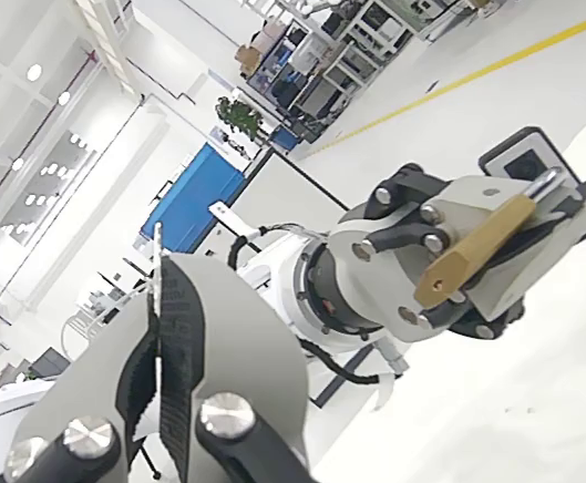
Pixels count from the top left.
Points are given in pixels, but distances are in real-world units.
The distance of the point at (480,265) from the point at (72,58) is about six hundred eighty-two centimetres.
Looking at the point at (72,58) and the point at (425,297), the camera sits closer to the point at (425,297).
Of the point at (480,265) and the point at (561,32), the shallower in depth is the point at (480,265).
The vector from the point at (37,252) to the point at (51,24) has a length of two hundred fifty-eight centimetres.
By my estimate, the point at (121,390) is nine centimetres from the camera.
